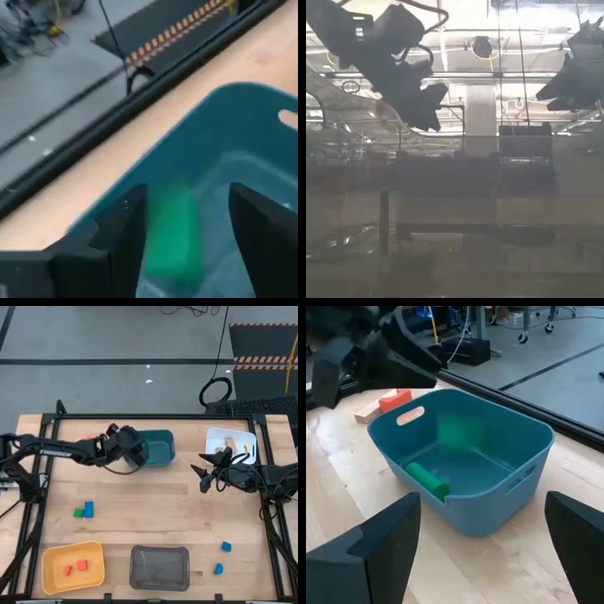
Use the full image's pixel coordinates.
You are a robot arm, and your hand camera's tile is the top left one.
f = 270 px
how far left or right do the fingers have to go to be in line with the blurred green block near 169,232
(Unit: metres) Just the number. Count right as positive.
-0.004
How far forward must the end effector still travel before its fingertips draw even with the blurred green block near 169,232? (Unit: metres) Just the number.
0.080
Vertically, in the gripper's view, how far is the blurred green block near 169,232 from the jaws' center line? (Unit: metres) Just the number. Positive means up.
-0.076
